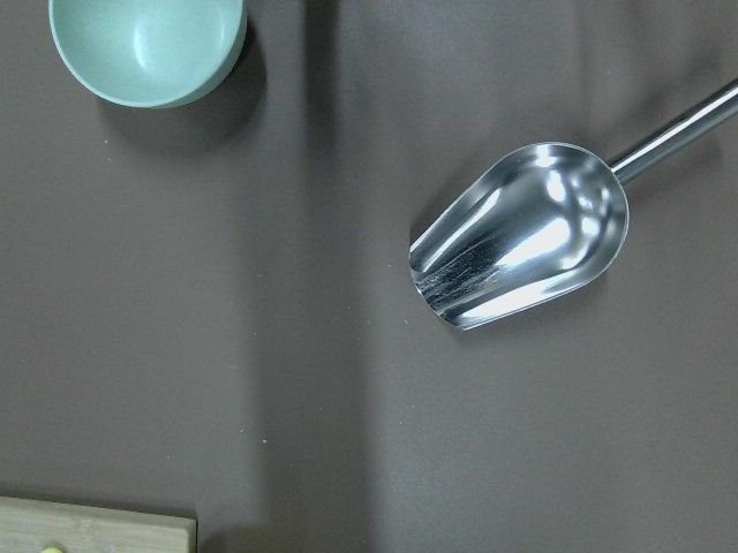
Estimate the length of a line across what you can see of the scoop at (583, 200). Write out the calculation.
Real size ≈ 8.5 cm
Edges: (559, 141), (609, 264)
Size in pixels = √((609 - 559)² + (264 - 141)²) = 133 px
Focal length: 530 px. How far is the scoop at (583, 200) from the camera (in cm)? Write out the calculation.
Distance from the camera = focal length · real size / size in pixels = 530 · 8.5 / 133 = 33.9 cm
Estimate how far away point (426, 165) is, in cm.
38.7
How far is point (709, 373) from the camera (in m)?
0.371
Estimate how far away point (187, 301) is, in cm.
41.2
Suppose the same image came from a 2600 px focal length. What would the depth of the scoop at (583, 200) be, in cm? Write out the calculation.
Distance from the camera = focal length · real size / size in pixels = 2600 · 8.5 / 133 = 166.2 cm
